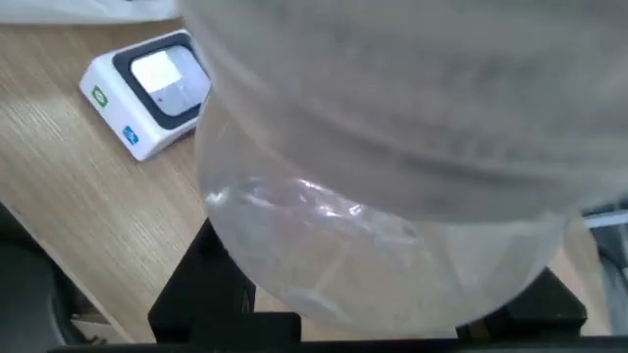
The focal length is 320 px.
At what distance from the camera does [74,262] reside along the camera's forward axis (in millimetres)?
275

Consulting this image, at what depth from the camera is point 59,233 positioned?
0.901 feet

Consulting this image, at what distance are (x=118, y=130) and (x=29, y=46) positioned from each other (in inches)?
4.41

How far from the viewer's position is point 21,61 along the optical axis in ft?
0.978

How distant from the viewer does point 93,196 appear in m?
0.301

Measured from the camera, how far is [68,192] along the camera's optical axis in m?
0.289

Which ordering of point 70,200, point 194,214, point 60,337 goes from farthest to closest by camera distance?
point 60,337 > point 194,214 > point 70,200

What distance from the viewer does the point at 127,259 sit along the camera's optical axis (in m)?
0.302

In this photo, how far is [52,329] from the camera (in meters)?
0.745

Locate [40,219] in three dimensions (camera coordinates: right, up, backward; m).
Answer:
(-0.232, -0.037, -0.270)

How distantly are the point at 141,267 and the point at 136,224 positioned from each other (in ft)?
0.141

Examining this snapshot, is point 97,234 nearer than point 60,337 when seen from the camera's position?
Yes

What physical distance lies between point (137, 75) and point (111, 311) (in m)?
0.220

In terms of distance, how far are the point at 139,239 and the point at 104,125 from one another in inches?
4.92

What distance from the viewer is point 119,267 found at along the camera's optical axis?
0.971 feet

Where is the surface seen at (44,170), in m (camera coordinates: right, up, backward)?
(-0.239, 0.006, -0.283)

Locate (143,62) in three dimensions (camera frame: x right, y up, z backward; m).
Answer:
(-0.168, 0.113, -0.315)

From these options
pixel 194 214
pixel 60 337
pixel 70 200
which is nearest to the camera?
pixel 70 200

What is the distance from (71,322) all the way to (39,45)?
725mm

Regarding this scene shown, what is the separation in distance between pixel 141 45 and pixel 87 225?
18.0 cm

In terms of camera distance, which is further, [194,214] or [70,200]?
[194,214]

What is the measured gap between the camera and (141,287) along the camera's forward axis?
0.303 m

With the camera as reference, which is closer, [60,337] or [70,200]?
[70,200]
